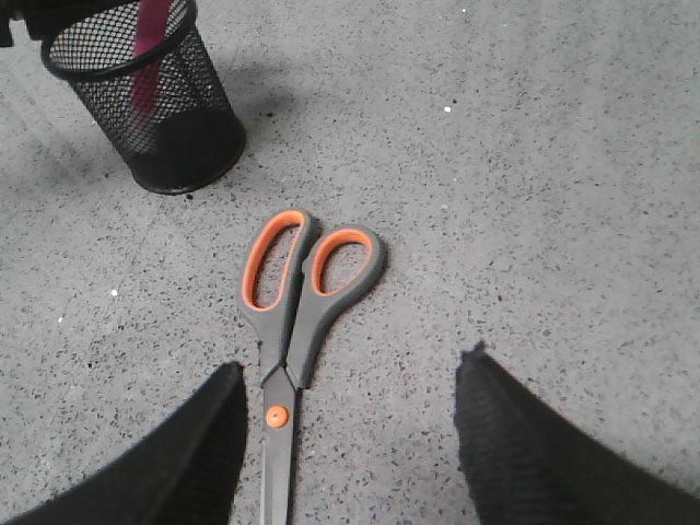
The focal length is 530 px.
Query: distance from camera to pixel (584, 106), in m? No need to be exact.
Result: Approx. 0.33 meters.
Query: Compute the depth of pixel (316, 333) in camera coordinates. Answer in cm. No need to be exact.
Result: Approx. 26 centimeters.
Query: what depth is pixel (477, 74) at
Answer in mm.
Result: Approx. 368 millimeters.
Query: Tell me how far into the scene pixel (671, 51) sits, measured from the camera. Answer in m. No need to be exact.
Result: Approx. 0.34 meters.
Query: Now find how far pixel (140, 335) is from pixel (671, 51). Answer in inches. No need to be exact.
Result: Approx. 14 inches.
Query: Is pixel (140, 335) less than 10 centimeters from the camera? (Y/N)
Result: N.
